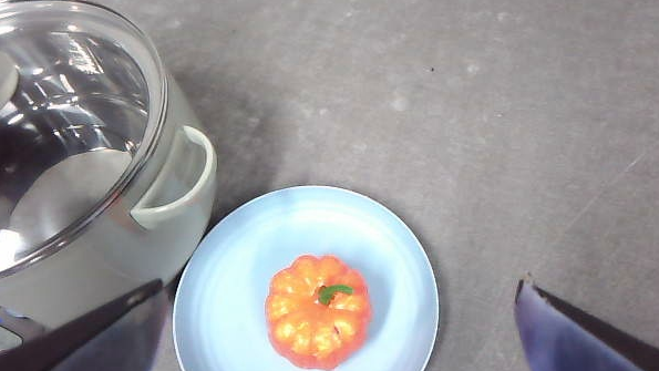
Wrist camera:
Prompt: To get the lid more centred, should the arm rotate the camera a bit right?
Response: no

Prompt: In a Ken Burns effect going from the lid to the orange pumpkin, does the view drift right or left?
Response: right

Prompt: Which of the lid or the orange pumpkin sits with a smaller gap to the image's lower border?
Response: the orange pumpkin

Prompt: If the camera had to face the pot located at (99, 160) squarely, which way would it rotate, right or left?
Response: left

